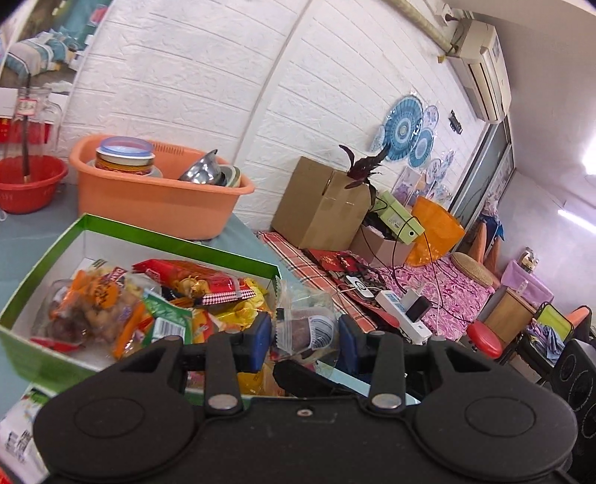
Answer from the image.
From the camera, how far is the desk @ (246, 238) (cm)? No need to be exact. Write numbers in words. fifty-six centimetres
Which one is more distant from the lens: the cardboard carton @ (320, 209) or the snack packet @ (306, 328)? the cardboard carton
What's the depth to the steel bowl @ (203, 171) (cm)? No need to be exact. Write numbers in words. forty centimetres
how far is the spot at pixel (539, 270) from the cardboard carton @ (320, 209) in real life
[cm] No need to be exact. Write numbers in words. three hundred thirty-two centimetres
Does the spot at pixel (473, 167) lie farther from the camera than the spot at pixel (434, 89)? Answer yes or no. yes
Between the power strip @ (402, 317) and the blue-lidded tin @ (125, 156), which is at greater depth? the power strip
